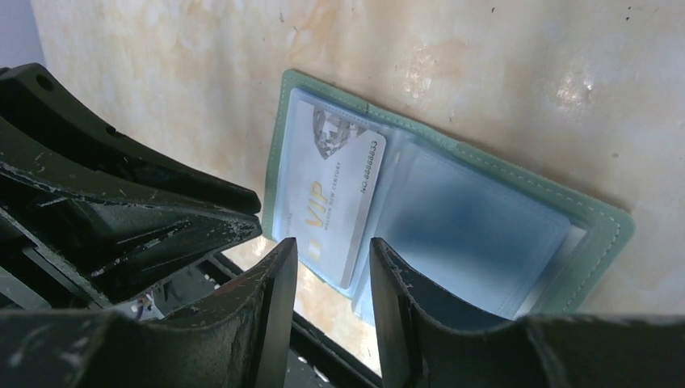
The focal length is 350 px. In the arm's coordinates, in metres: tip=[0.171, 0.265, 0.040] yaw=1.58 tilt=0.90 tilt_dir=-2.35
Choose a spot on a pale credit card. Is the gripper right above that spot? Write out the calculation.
Pale credit card: pixel (336, 149)
Where the gripper would land: (365, 230)
Offset right in the image ≈ -0.017 m
Offset up in the image ≈ 0.036 m
Image right, in the arm's axes = (cos(yaw), sin(yaw)) = (cos(1.58), sin(1.58)) = (-0.009, 1.000)
Image up, in the arm's axes = (-sin(yaw), cos(yaw)) = (-1.000, -0.009)
Move = offset right * image right + offset up * image up = -0.017 * (-0.009, 1.000) + 0.036 * (-1.000, -0.009) = (-0.036, -0.017) m
New position = tip + move = (0.171, 0.265) + (-0.036, -0.017) = (0.135, 0.248) m
Distance to move = sqrt((-0.036)^2 + (-0.017)^2) = 0.040 m
Lined up (within 0.02 m)? 0.040 >= 0.02, so no
